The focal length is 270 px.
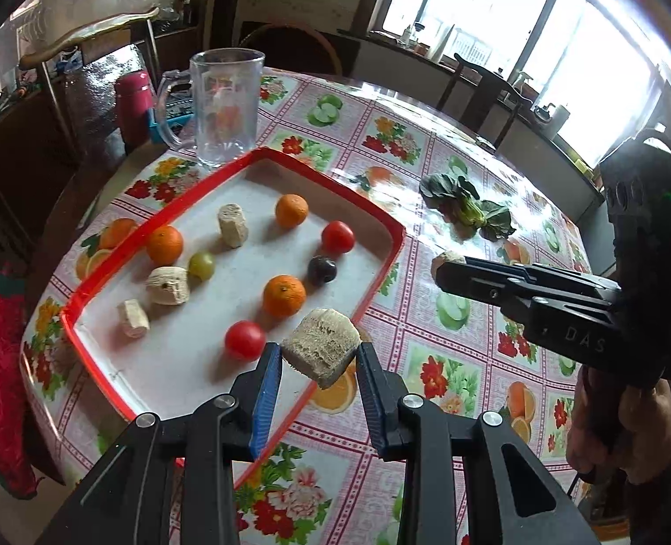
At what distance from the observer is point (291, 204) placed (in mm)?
260

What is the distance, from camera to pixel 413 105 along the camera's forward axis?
2.484 ft

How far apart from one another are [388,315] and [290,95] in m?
0.387

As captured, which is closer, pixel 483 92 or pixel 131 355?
pixel 131 355

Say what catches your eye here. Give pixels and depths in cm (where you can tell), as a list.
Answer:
- red tray [376, 278]
- green grape [201, 265]: 20.9 cm
- flowered cloth [444, 373]: 24.2 cm
- rough beige chunk [320, 354]: 10.9 cm
- clear jug [223, 107]
- dark plum [322, 270]: 24.0 cm

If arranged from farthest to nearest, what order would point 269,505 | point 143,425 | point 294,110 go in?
1. point 294,110
2. point 269,505
3. point 143,425

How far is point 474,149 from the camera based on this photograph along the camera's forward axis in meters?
0.455

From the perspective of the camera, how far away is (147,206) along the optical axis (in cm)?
24.9

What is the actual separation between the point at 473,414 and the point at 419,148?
0.404 m

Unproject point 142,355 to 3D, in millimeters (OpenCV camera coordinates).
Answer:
(-157, 67, 172)

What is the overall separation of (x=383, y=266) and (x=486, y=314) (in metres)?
0.153

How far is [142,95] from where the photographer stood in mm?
283

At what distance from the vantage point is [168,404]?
0.527 ft

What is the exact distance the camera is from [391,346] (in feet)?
0.794

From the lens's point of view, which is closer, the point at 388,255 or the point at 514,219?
the point at 388,255

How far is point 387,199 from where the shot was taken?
35.4cm

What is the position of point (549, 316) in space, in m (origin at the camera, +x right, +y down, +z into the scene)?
(0.089, 0.017, 0.085)

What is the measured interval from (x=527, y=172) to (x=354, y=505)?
1.769 meters
